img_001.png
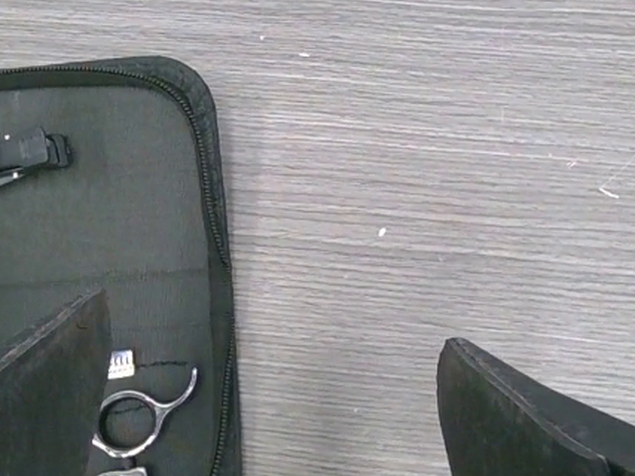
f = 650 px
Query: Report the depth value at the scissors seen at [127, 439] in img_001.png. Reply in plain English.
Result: Roughly 23.4 centimetres.
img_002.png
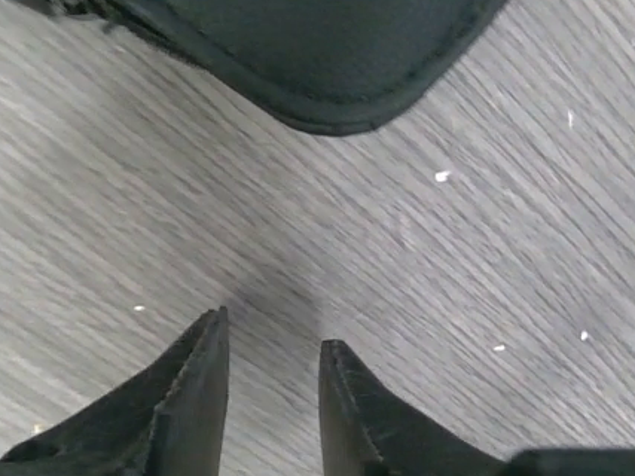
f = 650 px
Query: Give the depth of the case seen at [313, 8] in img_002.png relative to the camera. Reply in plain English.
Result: Estimated at 12.3 centimetres.
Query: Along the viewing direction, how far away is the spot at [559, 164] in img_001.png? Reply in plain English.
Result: Roughly 28.1 centimetres from the viewpoint.
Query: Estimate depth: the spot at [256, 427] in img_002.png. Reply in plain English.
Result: Looks like 16.3 centimetres.
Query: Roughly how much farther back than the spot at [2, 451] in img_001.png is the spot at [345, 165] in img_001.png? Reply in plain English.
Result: It's 18.9 centimetres farther away.
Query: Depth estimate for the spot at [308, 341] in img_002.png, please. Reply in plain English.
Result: It's 16.0 centimetres away.
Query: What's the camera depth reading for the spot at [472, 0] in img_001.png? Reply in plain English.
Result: Roughly 30.8 centimetres from the viewpoint.
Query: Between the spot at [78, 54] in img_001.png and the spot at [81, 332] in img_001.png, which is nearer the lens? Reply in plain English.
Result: The spot at [81, 332] in img_001.png is closer to the camera.
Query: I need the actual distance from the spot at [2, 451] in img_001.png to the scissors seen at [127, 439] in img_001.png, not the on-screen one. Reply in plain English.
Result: Best guess: 15.1 centimetres.
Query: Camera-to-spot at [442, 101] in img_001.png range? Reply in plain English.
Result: Depth: 29.1 centimetres.
